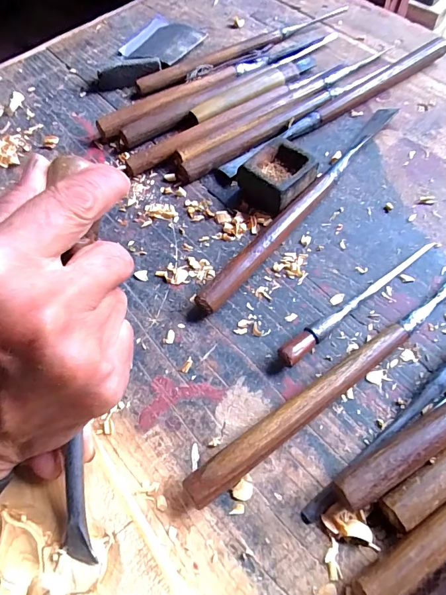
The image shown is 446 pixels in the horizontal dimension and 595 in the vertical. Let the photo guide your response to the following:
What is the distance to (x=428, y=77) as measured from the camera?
0.374m

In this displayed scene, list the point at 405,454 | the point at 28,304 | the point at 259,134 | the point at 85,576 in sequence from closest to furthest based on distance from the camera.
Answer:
1. the point at 28,304
2. the point at 85,576
3. the point at 405,454
4. the point at 259,134

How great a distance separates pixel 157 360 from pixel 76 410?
0.102 meters

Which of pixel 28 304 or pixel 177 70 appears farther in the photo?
pixel 177 70

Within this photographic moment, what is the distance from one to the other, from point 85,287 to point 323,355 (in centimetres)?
16.1

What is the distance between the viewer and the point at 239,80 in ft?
1.235

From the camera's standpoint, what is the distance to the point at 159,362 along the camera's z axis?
0.253m

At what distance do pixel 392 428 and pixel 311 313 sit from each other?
0.087 m

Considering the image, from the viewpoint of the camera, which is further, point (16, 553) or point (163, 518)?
point (163, 518)

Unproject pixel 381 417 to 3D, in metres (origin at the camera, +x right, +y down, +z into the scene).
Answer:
(0.096, 0.073, 0.230)

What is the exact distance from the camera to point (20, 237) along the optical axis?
0.140 m

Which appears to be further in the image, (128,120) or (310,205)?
(128,120)

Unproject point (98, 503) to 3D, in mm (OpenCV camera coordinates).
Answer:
(-63, 103, 190)

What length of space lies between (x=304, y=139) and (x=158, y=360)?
23.8 centimetres

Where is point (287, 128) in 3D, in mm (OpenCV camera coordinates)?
(58, -151, 340)

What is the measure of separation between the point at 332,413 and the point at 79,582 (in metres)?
0.157

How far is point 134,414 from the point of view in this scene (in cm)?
23.7

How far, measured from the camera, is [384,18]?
0.432 metres

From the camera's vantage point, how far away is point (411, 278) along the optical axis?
0.272 m

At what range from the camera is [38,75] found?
42.5 centimetres

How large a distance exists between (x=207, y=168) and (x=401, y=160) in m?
0.168

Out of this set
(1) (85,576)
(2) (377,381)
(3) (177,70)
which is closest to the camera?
(1) (85,576)

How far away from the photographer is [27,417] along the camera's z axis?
15.0 centimetres
